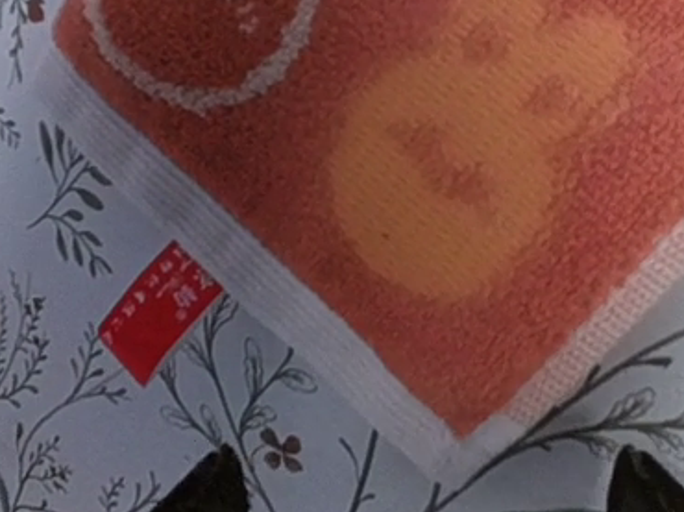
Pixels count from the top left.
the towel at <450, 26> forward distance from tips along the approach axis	4 cm
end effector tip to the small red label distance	6 cm
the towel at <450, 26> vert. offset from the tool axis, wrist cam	6 cm up
